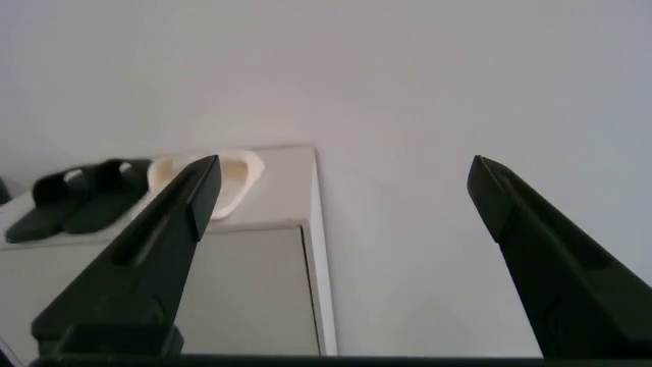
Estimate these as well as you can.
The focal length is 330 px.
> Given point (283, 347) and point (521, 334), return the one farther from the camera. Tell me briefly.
Point (521, 334), I'd say.
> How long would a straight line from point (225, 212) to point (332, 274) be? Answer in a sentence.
They're about 38.8 centimeters apart.
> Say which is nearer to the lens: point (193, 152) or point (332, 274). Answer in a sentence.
Point (193, 152) is nearer.
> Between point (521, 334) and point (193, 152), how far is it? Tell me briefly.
~87.5 centimeters
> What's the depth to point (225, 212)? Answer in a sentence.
That's 45.1 centimeters.
